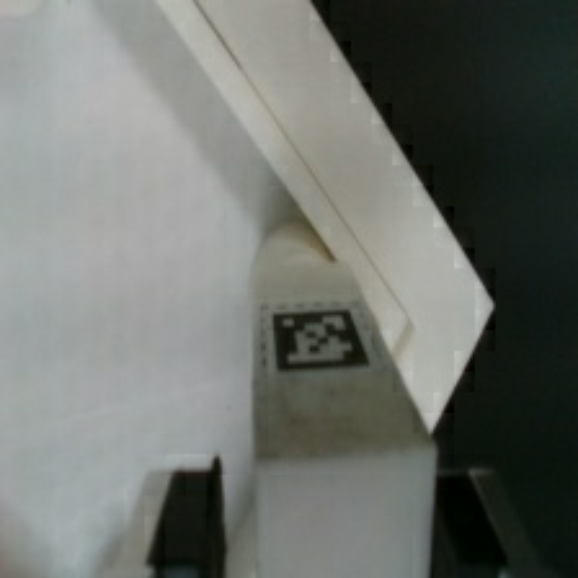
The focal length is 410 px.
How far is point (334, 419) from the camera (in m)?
0.071
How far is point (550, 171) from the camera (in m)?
0.164
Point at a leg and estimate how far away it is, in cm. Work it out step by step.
Location: (323, 414)
Endpoints: (254, 403), (411, 403)
Size in the image = 411 - 254 = 157 px
Actual size: about 2.9 cm
Distance = focal length * actual size / size in the image = 410 * 2.9 / 157 = 7.6 cm
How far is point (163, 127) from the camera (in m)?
0.143
